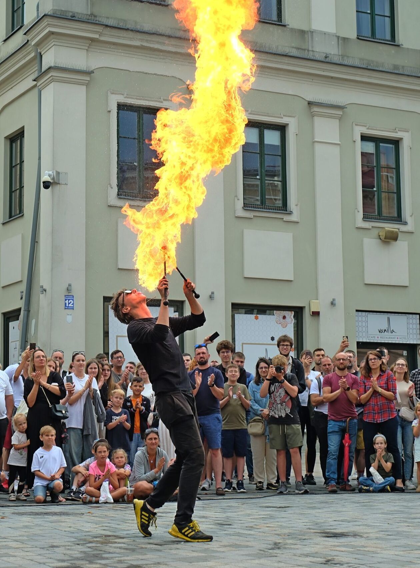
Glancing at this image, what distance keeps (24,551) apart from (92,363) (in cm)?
590

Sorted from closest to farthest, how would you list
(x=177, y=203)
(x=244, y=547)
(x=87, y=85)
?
(x=244, y=547)
(x=177, y=203)
(x=87, y=85)

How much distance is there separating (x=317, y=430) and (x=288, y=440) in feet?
3.61

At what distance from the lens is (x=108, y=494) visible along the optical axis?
1068 cm

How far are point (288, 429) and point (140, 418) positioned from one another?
6.51ft

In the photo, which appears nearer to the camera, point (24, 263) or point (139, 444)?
point (139, 444)

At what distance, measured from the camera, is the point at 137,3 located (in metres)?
18.2

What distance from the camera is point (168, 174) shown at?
9219mm

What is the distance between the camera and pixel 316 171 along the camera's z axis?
1947cm

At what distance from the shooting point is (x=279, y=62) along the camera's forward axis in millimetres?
19188

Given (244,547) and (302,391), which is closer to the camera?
(244,547)

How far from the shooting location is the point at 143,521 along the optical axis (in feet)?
23.7

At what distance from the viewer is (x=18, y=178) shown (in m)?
19.1

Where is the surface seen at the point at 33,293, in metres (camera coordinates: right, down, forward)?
(-3.40, 0.17, 17.62)

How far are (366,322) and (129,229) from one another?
573 centimetres

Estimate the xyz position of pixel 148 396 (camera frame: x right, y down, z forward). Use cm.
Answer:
(-87, 158, 1291)

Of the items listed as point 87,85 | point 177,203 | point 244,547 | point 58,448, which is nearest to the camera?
point 244,547

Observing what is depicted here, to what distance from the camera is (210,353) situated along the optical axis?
17.8 m

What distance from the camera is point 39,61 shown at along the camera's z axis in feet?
58.6

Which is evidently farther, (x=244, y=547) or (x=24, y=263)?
(x=24, y=263)

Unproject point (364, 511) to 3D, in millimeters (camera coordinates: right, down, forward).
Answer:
(1565, 2303, 9250)

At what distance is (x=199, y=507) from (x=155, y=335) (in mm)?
3284

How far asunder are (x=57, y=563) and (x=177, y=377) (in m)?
1.93
